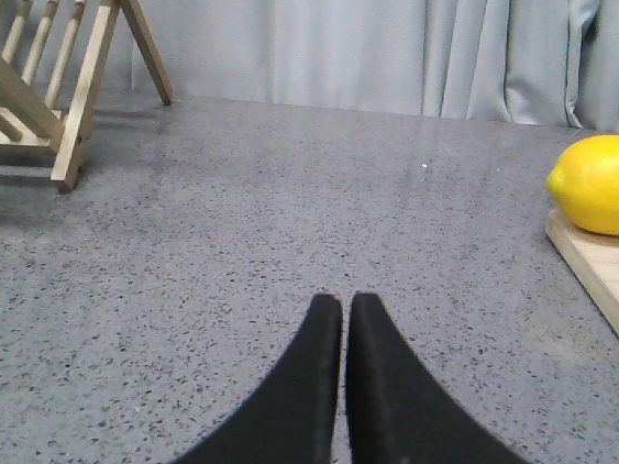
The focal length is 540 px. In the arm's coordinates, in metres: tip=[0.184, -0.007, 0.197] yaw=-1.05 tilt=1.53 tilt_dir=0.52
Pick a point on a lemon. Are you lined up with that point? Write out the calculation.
Lemon: pixel (618, 184)
Spot straight below the gripper: below the image
Offset right in the image ≈ 0.169 m
Offset up in the image ≈ 0.204 m
Image right, in the arm's axes = (cos(yaw), sin(yaw)) = (cos(-1.05), sin(-1.05)) = (0.498, -0.867)
Image up, in the arm's axes = (-sin(yaw), cos(yaw)) = (0.867, 0.498)
Move = offset right · image right + offset up · image up = 0.169 · (0.498, -0.867) + 0.204 · (0.867, 0.498) = (0.261, -0.045) m
Target = tip + move = (0.184, -0.007) + (0.261, -0.045) = (0.445, -0.052) m
Length of the move = √(0.261² + (-0.045)²) = 0.265 m
Lined up (within 0.02 m)? 0.265 ≥ 0.02, so no
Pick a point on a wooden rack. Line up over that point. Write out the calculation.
Wooden rack: pixel (30, 120)
Spot straight below the gripper: below the image
Offset right in the image ≈ -0.205 m
Offset up in the image ≈ 0.261 m
Image right, in the arm's axes = (cos(yaw), sin(yaw)) = (cos(-1.05), sin(-1.05)) = (0.498, -0.867)
Image up, in the arm's axes = (-sin(yaw), cos(yaw)) = (0.867, 0.498)
Move = offset right · image right + offset up · image up = -0.205 · (0.498, -0.867) + 0.261 · (0.867, 0.498) = (0.124, 0.308) m
Target = tip + move = (0.184, -0.007) + (0.124, 0.308) = (0.308, 0.301) m
Length of the move = √(0.124² + 0.308²) = 0.332 m
Lined up before moving (within 0.02 m)? 0.332 ≥ 0.02, so no
